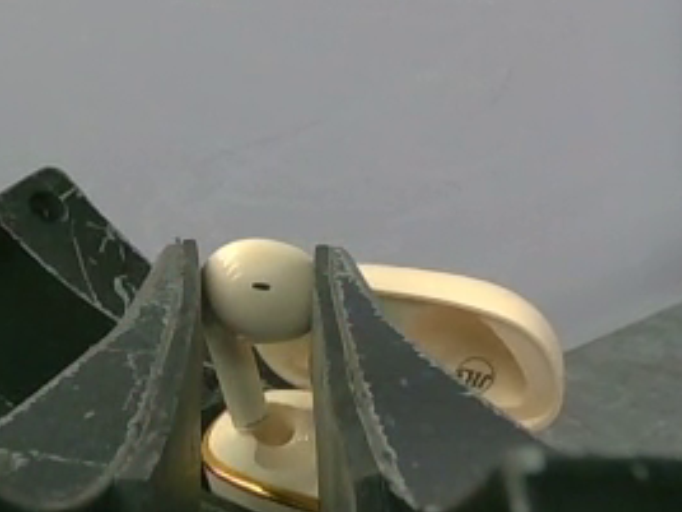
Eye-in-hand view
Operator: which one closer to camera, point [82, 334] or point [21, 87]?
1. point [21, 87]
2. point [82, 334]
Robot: 2. point [82, 334]
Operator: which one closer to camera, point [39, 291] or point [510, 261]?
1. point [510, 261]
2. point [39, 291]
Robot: 2. point [39, 291]
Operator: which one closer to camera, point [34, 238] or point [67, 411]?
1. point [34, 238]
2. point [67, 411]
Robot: 2. point [67, 411]
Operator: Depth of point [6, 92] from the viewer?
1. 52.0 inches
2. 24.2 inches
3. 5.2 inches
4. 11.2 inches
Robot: 2. 24.2 inches
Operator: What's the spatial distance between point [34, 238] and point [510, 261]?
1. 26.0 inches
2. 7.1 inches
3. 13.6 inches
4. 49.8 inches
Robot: 1. 26.0 inches
